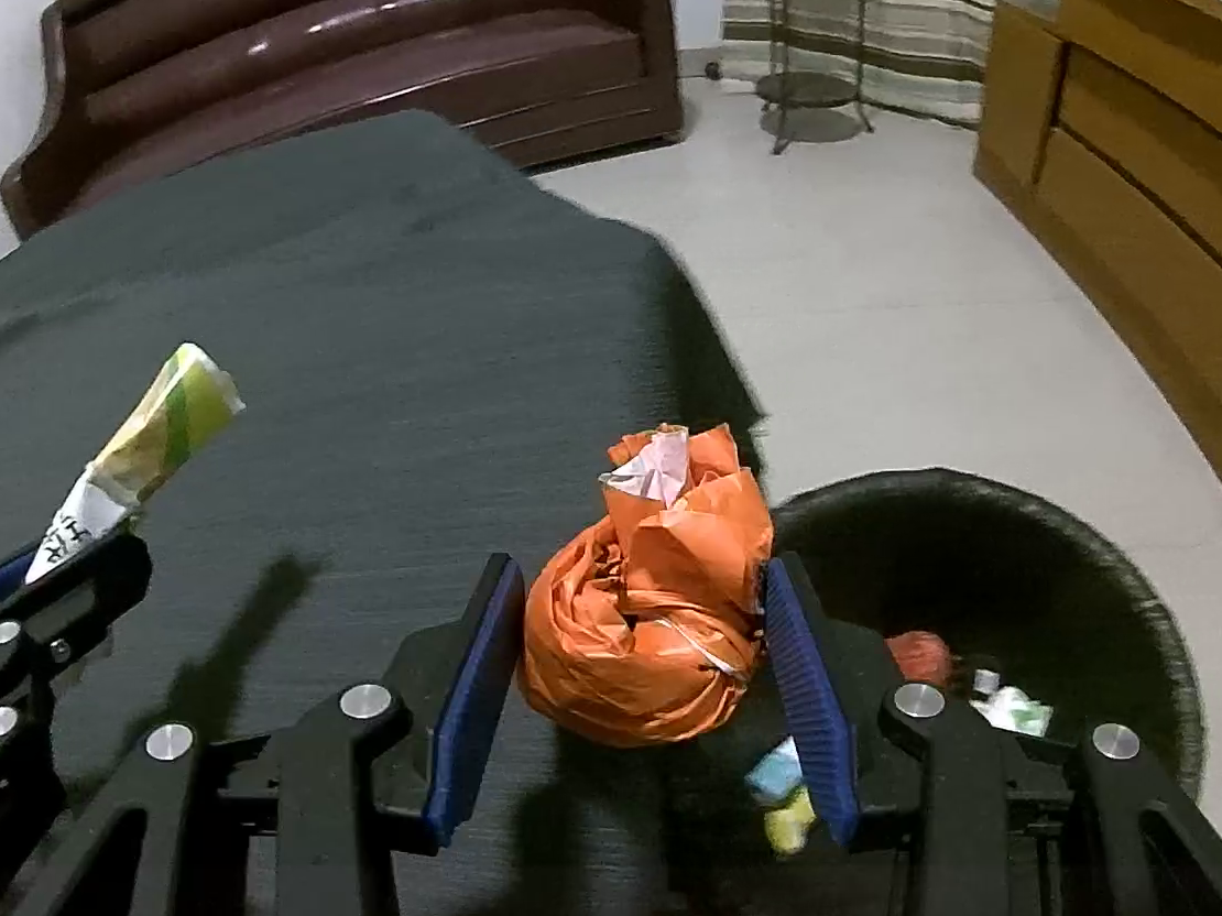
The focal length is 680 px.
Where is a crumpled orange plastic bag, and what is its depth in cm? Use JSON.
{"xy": [645, 631], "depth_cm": 10.0}
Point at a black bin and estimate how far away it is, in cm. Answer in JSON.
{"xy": [1086, 563], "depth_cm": 26.6}
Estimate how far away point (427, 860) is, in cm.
11.2
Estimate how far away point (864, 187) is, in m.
1.49
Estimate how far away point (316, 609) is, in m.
0.16
